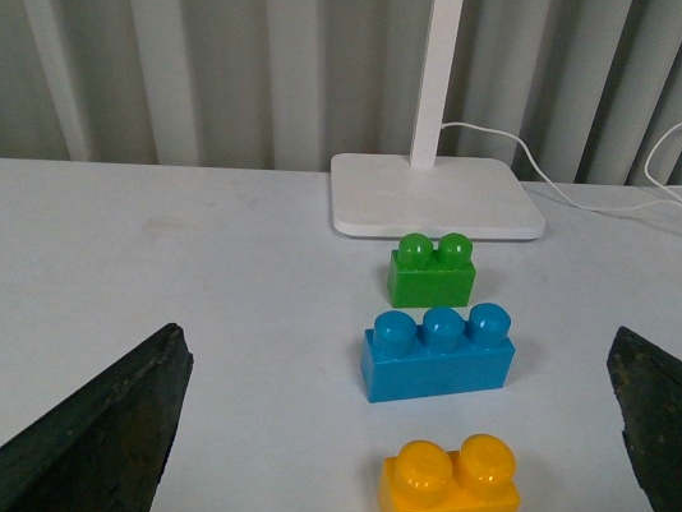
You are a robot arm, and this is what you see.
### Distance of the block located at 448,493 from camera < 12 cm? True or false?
False.

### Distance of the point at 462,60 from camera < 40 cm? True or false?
False.

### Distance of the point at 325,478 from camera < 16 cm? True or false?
False.

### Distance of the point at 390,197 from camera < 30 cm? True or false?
False.

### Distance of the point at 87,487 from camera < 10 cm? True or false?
True.

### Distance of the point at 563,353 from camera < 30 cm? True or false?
False.

